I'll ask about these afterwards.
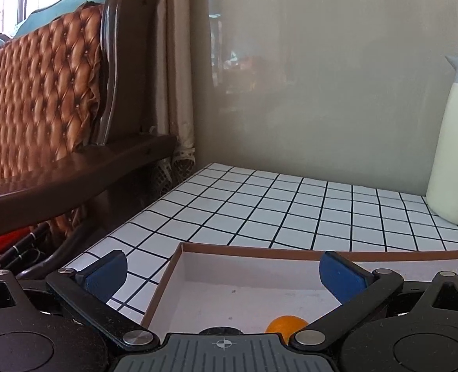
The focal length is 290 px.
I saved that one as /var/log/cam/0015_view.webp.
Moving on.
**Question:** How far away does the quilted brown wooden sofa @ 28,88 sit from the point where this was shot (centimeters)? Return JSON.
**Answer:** {"result_cm": 53.2}

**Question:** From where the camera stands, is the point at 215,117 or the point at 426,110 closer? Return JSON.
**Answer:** {"result": "point at 426,110"}

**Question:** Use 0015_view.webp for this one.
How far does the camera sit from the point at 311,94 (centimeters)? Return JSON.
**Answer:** {"result_cm": 52.3}

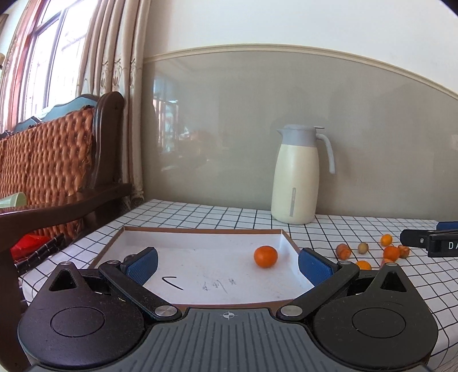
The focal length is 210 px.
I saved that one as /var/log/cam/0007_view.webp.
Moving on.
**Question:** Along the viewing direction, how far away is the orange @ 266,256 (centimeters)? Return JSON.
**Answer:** {"result_cm": 35.5}

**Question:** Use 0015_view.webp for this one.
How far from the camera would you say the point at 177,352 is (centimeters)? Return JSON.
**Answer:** {"result_cm": 5.7}

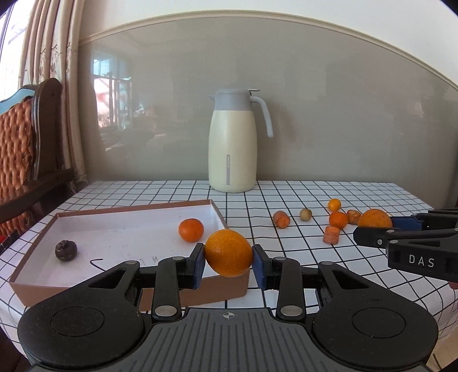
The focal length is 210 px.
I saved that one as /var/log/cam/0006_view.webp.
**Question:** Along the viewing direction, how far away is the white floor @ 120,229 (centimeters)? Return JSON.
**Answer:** {"result_cm": 38.0}

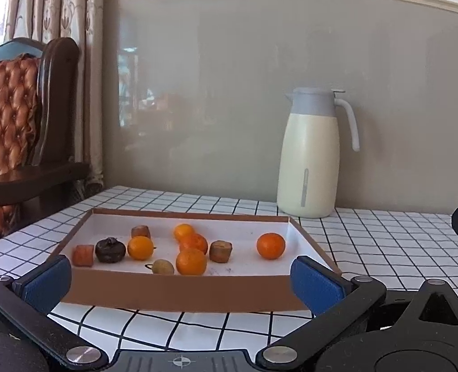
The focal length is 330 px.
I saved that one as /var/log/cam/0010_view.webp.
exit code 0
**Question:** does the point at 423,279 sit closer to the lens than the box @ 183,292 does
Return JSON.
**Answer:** {"result": false}

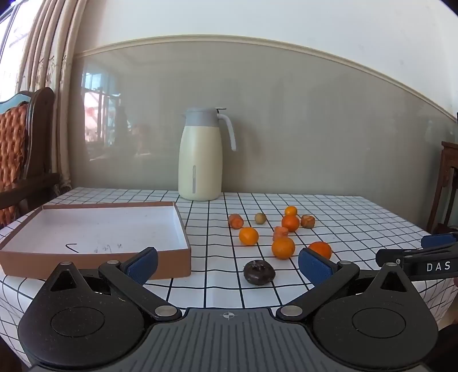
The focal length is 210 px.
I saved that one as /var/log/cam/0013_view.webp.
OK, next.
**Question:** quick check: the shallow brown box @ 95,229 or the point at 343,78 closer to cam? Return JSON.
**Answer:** {"result": "shallow brown box @ 95,229"}

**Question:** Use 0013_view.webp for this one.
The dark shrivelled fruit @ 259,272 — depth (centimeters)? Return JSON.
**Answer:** {"result_cm": 27.5}

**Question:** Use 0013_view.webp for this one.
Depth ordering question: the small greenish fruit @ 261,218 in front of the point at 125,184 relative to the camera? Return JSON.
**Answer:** {"result": true}

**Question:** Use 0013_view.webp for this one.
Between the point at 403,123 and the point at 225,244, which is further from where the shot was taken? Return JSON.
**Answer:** {"result": "point at 403,123"}

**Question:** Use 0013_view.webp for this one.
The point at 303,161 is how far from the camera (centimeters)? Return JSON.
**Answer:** {"result_cm": 74.5}

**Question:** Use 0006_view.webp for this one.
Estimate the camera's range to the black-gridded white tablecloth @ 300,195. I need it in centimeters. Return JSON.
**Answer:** {"result_cm": 56.0}

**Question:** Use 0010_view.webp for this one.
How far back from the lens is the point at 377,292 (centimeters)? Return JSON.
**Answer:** {"result_cm": 9.0}

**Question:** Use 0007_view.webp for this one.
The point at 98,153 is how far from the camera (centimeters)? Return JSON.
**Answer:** {"result_cm": 59.8}

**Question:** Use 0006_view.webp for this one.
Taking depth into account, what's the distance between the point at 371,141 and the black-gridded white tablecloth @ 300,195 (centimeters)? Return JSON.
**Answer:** {"result_cm": 38.8}

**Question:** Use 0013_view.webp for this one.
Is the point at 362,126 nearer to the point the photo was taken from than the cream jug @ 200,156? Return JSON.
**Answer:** {"result": false}

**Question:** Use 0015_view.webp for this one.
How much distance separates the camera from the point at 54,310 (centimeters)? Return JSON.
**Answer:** {"result_cm": 7.8}

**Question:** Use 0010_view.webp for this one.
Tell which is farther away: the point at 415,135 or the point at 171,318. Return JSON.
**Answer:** {"result": "point at 415,135"}

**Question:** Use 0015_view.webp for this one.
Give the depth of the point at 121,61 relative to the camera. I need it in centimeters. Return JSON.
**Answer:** {"result_cm": 46.8}

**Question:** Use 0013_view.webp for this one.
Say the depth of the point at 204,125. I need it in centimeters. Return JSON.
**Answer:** {"result_cm": 57.0}

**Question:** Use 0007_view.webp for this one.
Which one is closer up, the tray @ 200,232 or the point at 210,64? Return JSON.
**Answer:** {"result": "tray @ 200,232"}

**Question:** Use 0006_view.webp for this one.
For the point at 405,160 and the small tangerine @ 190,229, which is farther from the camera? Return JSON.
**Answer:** {"result": "point at 405,160"}

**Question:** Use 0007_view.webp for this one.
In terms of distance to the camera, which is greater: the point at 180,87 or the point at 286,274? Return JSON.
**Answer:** {"result": "point at 180,87"}

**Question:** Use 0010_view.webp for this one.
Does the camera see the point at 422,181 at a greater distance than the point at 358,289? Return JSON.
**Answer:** {"result": true}

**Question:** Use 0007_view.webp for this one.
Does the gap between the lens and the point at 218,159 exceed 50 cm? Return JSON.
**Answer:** {"result": true}

